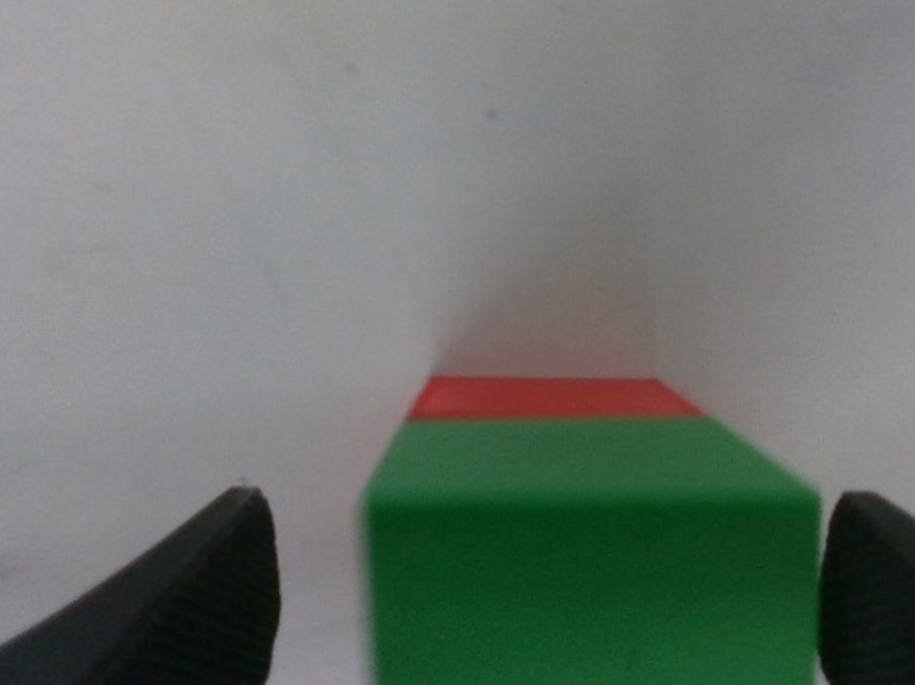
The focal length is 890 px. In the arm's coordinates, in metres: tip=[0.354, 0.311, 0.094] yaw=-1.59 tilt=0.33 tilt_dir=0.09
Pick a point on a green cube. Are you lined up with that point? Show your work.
Green cube: at (593, 565)
Going straight down, the gripper lands at: (543, 565)
Offset right in the picture ≈ 0.006 m
Offset up in the picture ≈ 0.003 m
Picture right, in the arm's axes = (cos(yaw), sin(yaw)) = (cos(-1.59), sin(-1.59)) = (-0.019, -1.000)
Picture up, in the arm's axes = (-sin(yaw), cos(yaw)) = (1.000, -0.019)
Move = offset right * picture right + offset up * picture up = 0.006 * (-0.019, -1.000) + 0.003 * (1.000, -0.019) = (0.003, -0.006) m
Target = tip + move = (0.354, 0.311) + (0.003, -0.006) = (0.357, 0.305) m
Distance to move = sqrt(0.003^2 + (-0.006)^2) = 0.007 m
Lined up (within 0.02 m)? 0.007 < 0.02, so yes
